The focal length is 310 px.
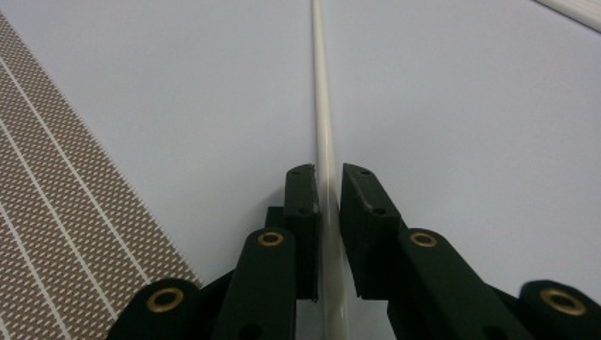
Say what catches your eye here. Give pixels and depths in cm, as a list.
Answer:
- single white chopstick [323, 128]: 13.4 cm

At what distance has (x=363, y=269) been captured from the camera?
75 millimetres

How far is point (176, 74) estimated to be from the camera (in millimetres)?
150

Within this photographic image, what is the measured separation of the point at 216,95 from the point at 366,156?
7.5 centimetres

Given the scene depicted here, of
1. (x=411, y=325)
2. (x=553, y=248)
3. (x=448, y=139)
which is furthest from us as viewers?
(x=448, y=139)

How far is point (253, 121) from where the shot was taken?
13.6 cm

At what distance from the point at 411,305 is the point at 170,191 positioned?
93 millimetres

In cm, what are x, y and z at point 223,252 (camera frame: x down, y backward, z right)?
(2.9, -10.7, -2.7)

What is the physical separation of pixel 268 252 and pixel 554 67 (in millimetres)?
178

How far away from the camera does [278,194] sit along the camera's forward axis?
11.9 cm

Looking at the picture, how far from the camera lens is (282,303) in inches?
2.07

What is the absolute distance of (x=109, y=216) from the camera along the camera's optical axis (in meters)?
0.112

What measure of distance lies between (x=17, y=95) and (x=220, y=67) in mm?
92

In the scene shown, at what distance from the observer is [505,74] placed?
153 millimetres

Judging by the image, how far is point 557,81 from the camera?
150mm

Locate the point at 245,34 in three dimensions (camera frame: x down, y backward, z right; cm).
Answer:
(-7.4, -16.6, -3.0)

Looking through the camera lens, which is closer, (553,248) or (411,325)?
(411,325)

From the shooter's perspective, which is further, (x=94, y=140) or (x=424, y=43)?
(x=424, y=43)
